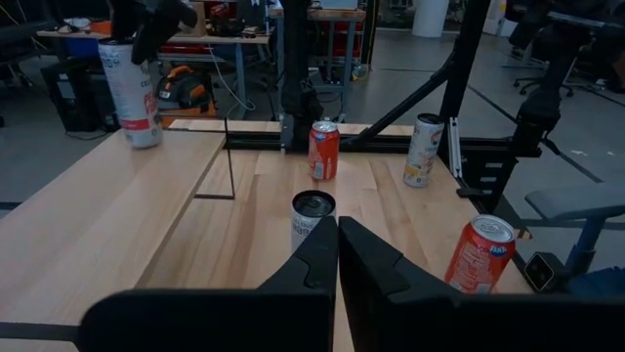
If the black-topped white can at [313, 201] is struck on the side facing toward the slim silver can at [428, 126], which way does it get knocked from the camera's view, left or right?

Left.

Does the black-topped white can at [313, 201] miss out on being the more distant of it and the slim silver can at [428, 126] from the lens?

Yes.

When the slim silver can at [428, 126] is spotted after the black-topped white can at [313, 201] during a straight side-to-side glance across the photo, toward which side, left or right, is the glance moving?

Right.

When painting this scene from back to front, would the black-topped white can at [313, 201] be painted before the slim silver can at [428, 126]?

No.

